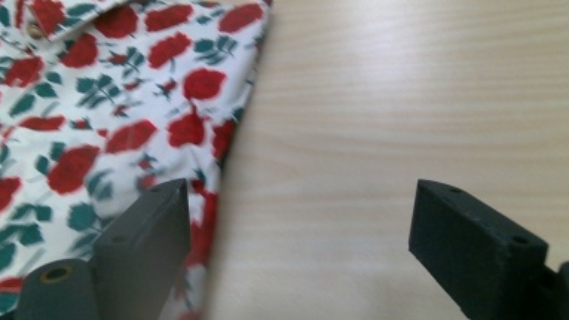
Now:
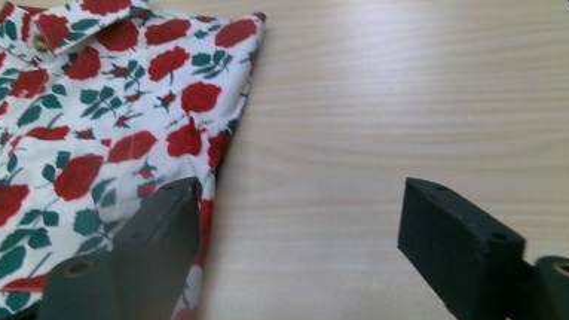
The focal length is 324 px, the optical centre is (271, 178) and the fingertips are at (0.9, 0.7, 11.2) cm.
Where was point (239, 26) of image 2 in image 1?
[244, 11]
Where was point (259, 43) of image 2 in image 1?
[265, 29]
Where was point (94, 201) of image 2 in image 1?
[89, 195]
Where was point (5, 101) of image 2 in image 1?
out of view
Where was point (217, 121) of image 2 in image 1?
[222, 109]
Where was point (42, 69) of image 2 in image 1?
[36, 57]
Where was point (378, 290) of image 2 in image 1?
[398, 292]
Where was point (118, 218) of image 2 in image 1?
[114, 212]
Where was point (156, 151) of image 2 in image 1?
[156, 141]
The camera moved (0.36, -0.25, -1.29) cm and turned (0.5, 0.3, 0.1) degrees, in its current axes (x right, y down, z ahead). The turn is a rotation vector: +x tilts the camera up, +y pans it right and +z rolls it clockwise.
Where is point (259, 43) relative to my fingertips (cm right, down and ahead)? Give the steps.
Match in image 1: (265, 29)
Lens distortion: small
With the camera's turn undone = (265, 29) rotated by (-0.5, -0.3, -0.1) degrees = (263, 32)
Shift in y = 32 - 43 = -11 px
Pixels from centre = 32 - 178 = -146 px
Depth = (focal length × move down - pixels from centre × move ahead) / shift = (324 × (-0.25) - (-146) × (-1.29)) / (-11) = (-81 - 188.34) / (-11) = -269.34 / (-11) = 24.5 cm
Right of the camera = (x - centre x) × depth / focal length = (259 - 271) × 24.5 / 324 = -0.9 cm
Down from the camera = (y - centre y) × depth / focal length = (43 - 178) × 24.5 / 324 = -10.2 cm
Offset = (right, down, depth) - fingertips = (-0.9, -10.2, 24.5) - (0.9, 0.7, 11.2) = (-1.8, -10.9, 13.3) cm
Between the fingers? no
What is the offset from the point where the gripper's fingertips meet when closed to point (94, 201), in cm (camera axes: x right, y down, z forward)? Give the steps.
Match in image 1: (89, 195)
Lens distortion: small
With the camera's turn undone = (89, 195) rotated by (-0.5, -0.3, -0.1) degrees = (87, 198)
Shift in x = 87 - 94 = -7 px, too small to triangulate
Depth by eye ≈ 17.7 cm
Right of the camera = (x - centre x) × depth / focal length = (94 - 271) × 17.7 / 324 = -9.7 cm
Down from the camera = (y - centre y) × depth / focal length = (201 - 178) × 17.7 / 324 = 1.3 cm
Offset = (right, down, depth) - fingertips = (-9.7, 1.3, 17.7) - (0.9, 0.7, 11.2) = (-10.6, 0.6, 6.5) cm
Between the fingers? no
